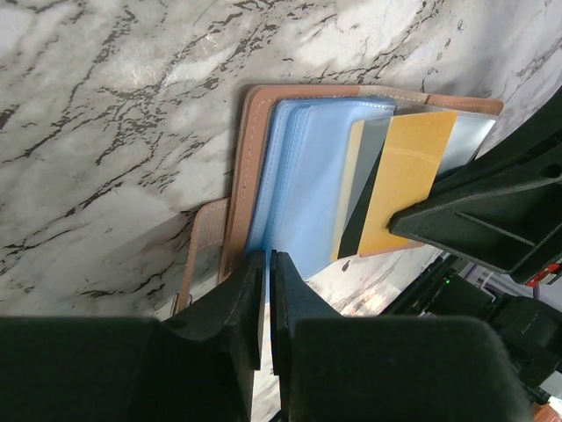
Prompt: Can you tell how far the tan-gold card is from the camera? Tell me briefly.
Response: Somewhere near 17.2cm.

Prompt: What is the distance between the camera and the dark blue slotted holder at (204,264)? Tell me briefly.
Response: I can't answer that: there isn't a dark blue slotted holder in the photo.

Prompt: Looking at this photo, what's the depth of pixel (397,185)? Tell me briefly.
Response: The camera is 17.5cm from pixel (397,185).

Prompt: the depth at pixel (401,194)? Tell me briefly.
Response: Its depth is about 18.1cm.

